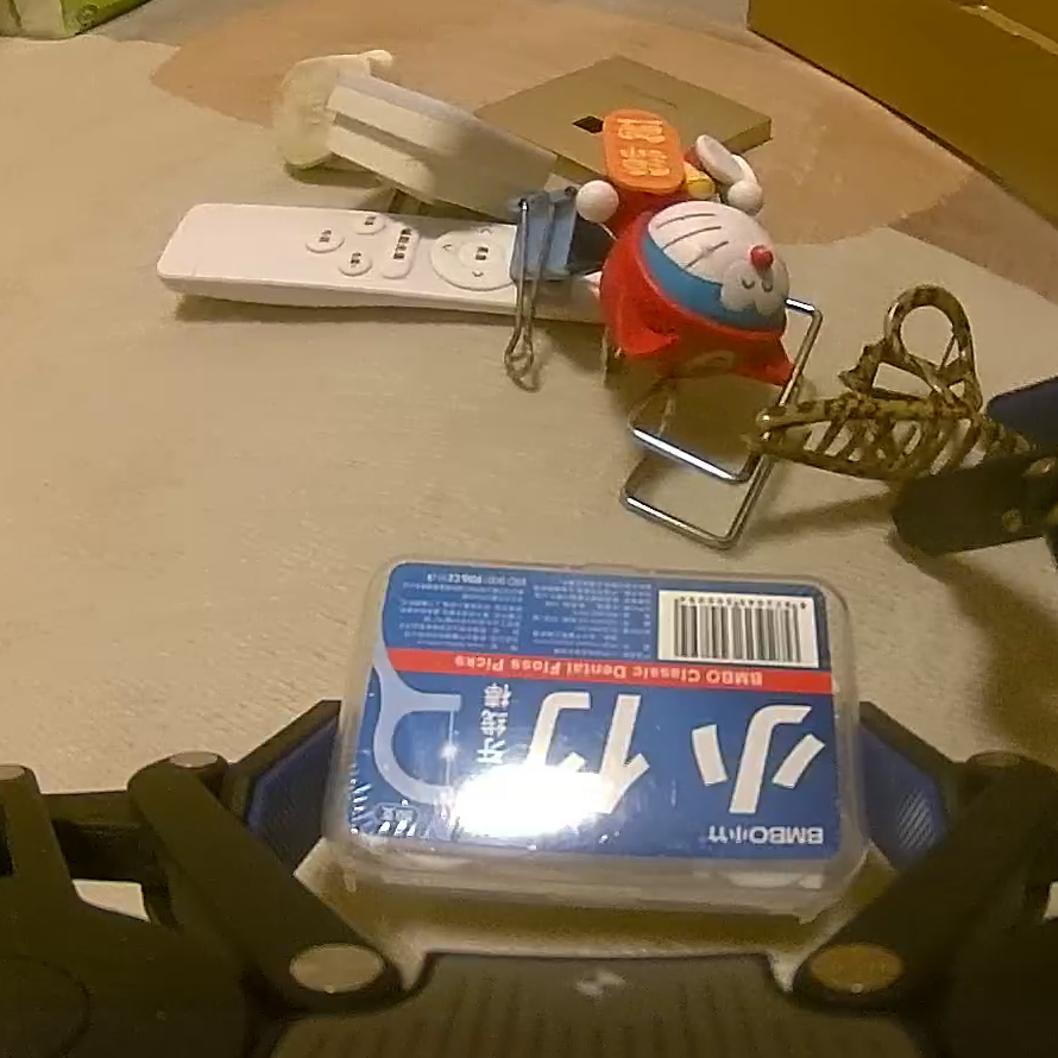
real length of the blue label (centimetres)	7.3
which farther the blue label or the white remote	white remote
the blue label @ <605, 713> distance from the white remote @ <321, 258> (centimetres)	18.2
